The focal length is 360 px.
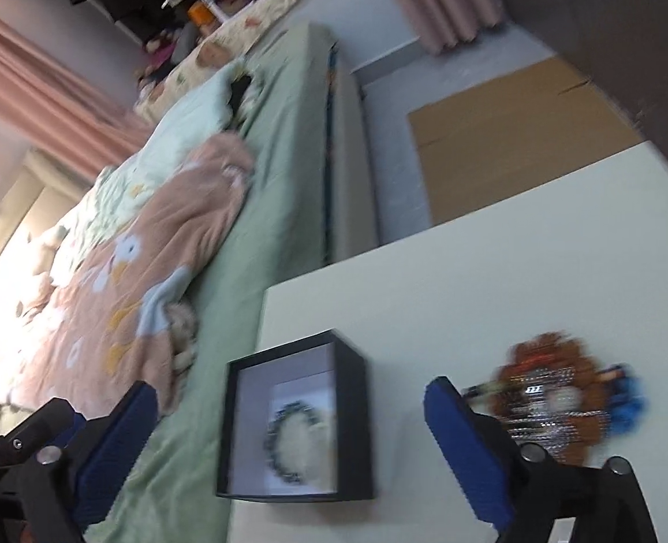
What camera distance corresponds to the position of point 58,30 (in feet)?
4.341

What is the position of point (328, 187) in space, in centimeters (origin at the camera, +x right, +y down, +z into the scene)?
(-1.0, -17.9, 74.6)

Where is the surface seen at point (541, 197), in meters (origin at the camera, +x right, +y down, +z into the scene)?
(0.182, -0.064, 0.266)

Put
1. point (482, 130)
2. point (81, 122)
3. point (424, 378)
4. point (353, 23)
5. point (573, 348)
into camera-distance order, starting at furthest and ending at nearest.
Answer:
1. point (81, 122)
2. point (353, 23)
3. point (482, 130)
4. point (424, 378)
5. point (573, 348)

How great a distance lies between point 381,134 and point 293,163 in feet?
2.626

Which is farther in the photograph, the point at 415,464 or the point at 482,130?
the point at 482,130

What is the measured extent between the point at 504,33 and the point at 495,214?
150.7 cm

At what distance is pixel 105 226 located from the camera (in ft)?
3.301

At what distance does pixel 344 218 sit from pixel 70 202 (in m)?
2.294

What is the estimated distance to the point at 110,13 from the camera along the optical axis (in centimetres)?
132.1

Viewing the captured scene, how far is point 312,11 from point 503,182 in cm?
116.3

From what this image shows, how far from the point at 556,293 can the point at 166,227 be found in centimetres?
55.7

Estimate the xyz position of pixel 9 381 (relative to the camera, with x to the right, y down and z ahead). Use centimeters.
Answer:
(-135.0, 46.6, 97.0)

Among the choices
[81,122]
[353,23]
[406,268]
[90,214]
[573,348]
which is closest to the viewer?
[573,348]

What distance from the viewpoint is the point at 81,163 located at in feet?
6.096

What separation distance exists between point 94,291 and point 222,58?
1419mm

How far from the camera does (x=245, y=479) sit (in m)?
0.240

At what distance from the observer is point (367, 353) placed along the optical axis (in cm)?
29.1

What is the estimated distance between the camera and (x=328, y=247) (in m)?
0.638

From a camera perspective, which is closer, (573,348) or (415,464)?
(573,348)

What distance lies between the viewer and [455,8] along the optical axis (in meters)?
1.112

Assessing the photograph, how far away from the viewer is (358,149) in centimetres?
100.8

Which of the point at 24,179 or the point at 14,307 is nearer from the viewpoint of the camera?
the point at 14,307
